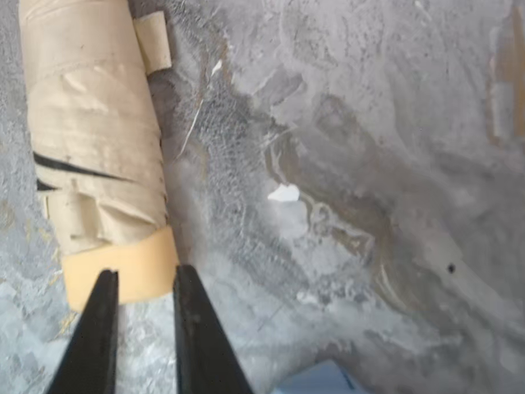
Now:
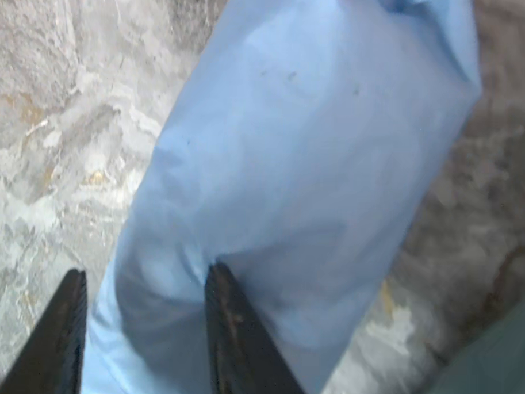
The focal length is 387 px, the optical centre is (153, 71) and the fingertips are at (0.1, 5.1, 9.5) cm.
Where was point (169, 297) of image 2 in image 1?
out of view
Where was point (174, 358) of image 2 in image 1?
out of view
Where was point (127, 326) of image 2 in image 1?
out of view
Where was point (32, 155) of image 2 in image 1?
[56, 295]
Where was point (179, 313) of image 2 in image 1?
out of view
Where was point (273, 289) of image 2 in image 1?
out of view
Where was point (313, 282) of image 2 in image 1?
out of view
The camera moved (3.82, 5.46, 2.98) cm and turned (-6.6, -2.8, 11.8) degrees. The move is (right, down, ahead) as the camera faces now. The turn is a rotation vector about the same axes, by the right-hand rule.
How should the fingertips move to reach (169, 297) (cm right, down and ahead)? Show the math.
In image 1: out of view, so can't triangulate
Depth ≈ 9.7 cm
Right of the camera ≈ 0.4 cm
Down from the camera ≈ 5.3 cm
From the fingertips = (right, down, depth) - fingertips = (0.4, 5.3, 9.7) - (0.1, 5.1, 9.5) = (0.3, 0.2, 0.2) cm
Between the fingers? yes
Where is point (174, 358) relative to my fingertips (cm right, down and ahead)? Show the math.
In image 1: out of view, so can't triangulate
Depth ≈ 9.6 cm
Right of the camera ≈ 0.5 cm
Down from the camera ≈ 6.6 cm
From the fingertips = (right, down, depth) - fingertips = (0.5, 6.6, 9.6) - (0.1, 5.1, 9.5) = (0.4, 1.5, 0.1) cm
Between the fingers? maybe
